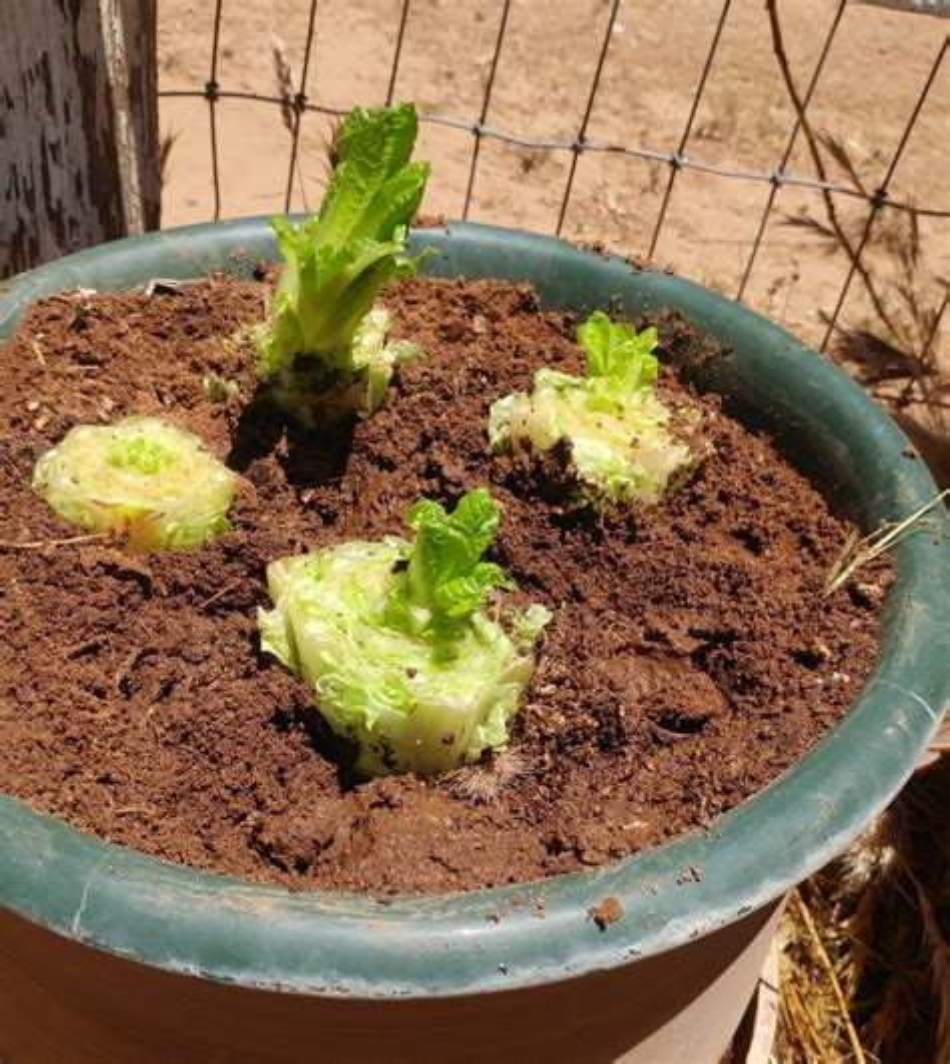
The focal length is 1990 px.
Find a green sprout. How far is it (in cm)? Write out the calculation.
Position in the image: (345, 273)
Opposite edges: (305, 425), (389, 109)
Apparent size = √((389 − 305)² + (425 − 109)²) = 327 px
Actual size ≈ 12.0 cm
Depth = focal length × actual size ÷ apparent size = 1990 × 12.0 ÷ 327 = 73.0 cm
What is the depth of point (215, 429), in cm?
77.4
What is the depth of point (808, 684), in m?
0.690
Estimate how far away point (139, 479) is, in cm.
72.3
